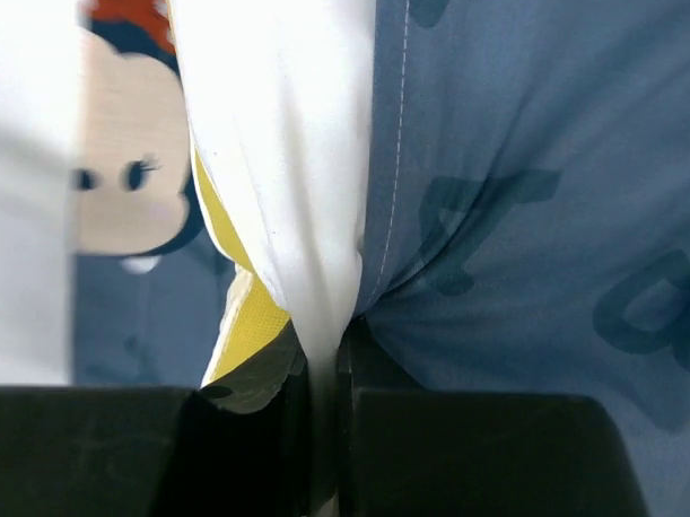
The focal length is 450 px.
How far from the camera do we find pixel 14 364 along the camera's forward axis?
0.311m

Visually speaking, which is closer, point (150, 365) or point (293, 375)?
point (293, 375)

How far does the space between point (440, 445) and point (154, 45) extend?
11.73 inches

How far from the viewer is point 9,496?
30 mm

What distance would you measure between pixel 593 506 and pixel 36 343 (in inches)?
14.40

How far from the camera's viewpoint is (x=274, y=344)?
10.3 cm

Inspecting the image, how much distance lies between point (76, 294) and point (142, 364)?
6.5 centimetres

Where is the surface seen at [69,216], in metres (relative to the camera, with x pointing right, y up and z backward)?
(-0.181, 0.028, -0.291)

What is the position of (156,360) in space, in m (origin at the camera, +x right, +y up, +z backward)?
(-0.130, -0.071, -0.307)

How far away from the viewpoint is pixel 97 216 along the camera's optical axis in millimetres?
291

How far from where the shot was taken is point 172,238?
29.4 cm

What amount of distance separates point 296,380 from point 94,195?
0.868ft

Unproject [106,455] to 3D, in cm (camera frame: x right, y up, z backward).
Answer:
(-1.7, -1.4, -3.1)

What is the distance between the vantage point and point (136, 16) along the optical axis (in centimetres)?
25.9

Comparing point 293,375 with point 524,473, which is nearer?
point 524,473

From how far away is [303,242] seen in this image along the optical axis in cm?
12.3

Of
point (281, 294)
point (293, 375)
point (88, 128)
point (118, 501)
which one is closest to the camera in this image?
point (118, 501)

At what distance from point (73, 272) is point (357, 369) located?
28.2cm

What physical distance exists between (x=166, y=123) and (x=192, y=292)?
11.1 centimetres

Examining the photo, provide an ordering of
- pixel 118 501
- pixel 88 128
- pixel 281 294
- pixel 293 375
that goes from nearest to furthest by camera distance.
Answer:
pixel 118 501
pixel 293 375
pixel 281 294
pixel 88 128

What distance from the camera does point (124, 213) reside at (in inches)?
11.43

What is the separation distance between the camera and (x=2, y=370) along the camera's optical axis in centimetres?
31.2

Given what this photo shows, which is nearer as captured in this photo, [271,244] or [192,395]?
[192,395]
